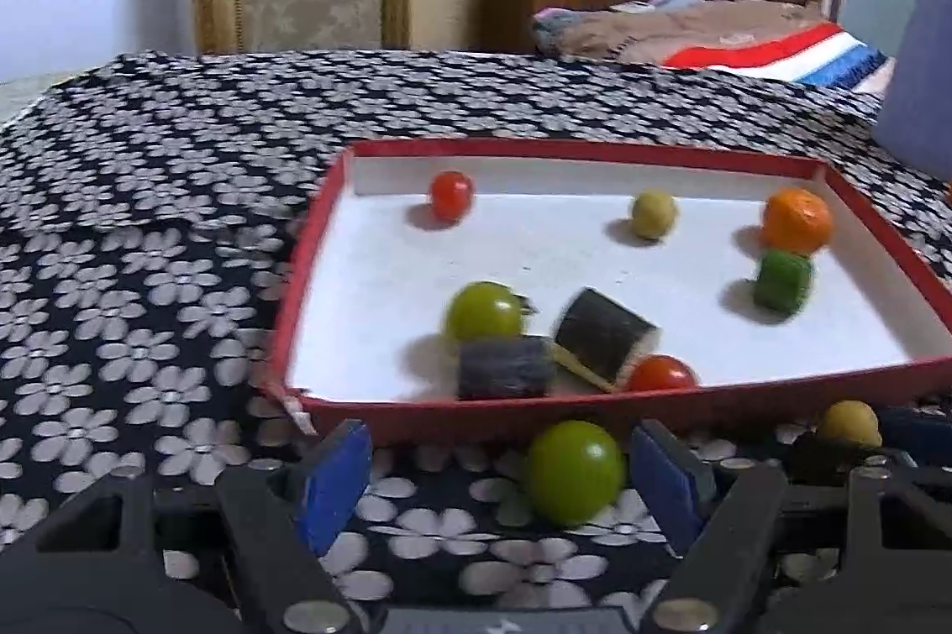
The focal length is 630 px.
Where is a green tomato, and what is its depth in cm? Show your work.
Pixel: (575, 463)
Opposite edges: (531, 503), (613, 439)
Span in pixels = √((613 - 531)² + (503 - 439)²) = 104 px
True span ≈ 3.4 cm
Depth = focal length · true span / span in pixels = 630 · 3.4 / 104 = 20.6 cm
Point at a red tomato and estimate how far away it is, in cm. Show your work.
Pixel: (449, 191)
Opposite edges: (451, 171), (451, 222)
Span in pixels = 222 - 171 = 51 px
True span ≈ 2.8 cm
Depth = focal length · true span / span in pixels = 630 · 2.8 / 51 = 34.6 cm
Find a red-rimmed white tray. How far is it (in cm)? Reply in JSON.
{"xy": [884, 334], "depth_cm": 29.5}
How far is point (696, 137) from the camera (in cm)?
50.6
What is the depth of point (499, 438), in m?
0.221
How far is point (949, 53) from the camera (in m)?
0.463
